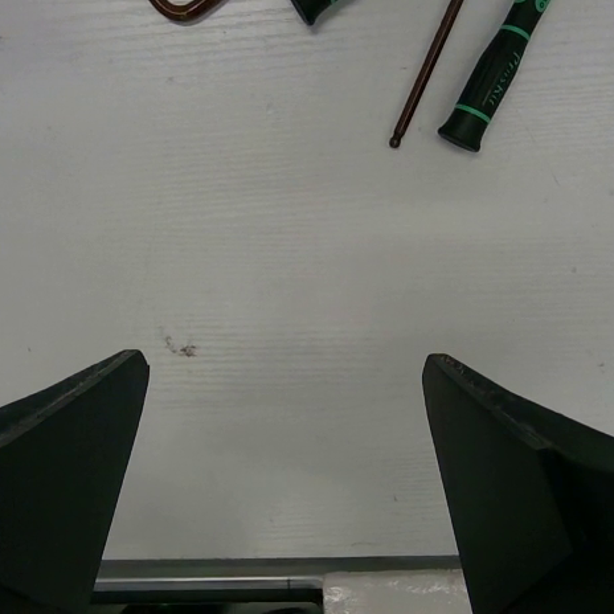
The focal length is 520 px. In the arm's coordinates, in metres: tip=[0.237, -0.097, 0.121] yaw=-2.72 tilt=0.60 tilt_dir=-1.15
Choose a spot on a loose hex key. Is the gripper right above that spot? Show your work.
Loose hex key: pixel (429, 65)
Going straight down, the gripper lands at: (292, 278)
Error right in the image ~ 0.059 m
Error up in the image ~ 0.095 m
Image right, in the arm's axes = (cos(yaw), sin(yaw)) = (cos(-2.72), sin(-2.72)) = (-0.912, -0.409)
Image up, in the arm's axes = (-sin(yaw), cos(yaw)) = (0.409, -0.912)
Move = error right * image right + error up * image up = 0.059 * (-0.912, -0.409) + 0.095 * (0.409, -0.912) = (-0.015, -0.111) m
Goal = tip + move = (0.237, -0.097) + (-0.015, -0.111) = (0.222, -0.208) m
Distance to move = sqrt((-0.015)**2 + (-0.111)**2) = 0.112 m
Lined up (within 0.02 m)? 0.112 >= 0.02, so no
